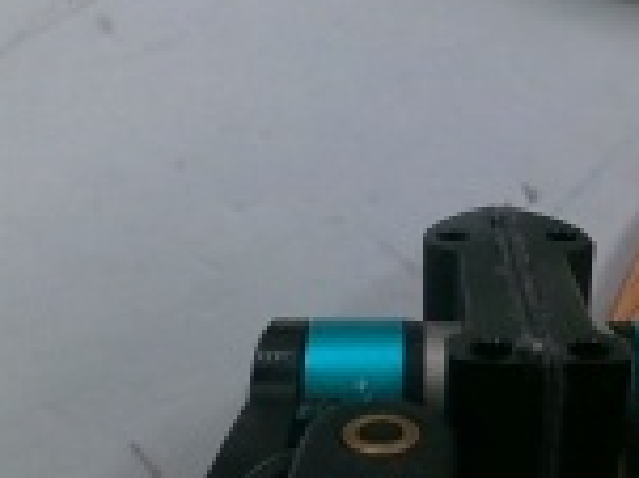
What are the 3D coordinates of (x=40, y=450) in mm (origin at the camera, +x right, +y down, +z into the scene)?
(-32, 25, 110)

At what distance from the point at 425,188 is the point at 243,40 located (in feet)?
0.13

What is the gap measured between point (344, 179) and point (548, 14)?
51 mm

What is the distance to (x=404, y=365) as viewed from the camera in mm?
78

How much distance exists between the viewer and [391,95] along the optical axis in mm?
142

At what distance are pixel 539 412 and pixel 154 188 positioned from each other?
74 millimetres

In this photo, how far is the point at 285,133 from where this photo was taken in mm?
137

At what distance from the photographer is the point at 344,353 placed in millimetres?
79

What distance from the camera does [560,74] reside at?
0.482 ft

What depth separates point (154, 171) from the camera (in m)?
0.13

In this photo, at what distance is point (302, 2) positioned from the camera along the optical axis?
5.98 inches

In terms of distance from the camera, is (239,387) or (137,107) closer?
(239,387)

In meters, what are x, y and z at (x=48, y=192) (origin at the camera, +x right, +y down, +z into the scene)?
(-0.036, -0.006, 0.130)

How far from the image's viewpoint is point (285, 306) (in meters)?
0.12

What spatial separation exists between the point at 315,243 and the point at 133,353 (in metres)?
0.03

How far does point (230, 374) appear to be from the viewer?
116 millimetres

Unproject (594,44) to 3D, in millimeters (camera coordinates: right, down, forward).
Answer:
(46, -33, 151)
